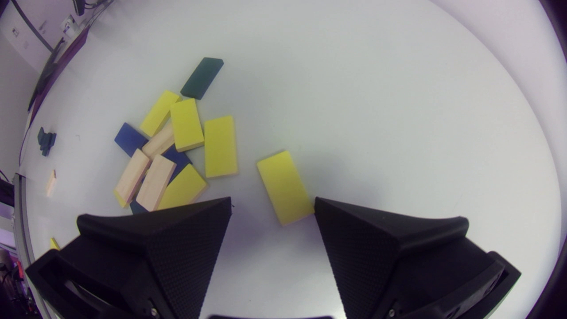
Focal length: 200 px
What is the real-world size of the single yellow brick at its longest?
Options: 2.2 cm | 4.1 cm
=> 4.1 cm
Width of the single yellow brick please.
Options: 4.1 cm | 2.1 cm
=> 2.1 cm
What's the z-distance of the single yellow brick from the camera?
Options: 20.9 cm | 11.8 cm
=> 11.8 cm
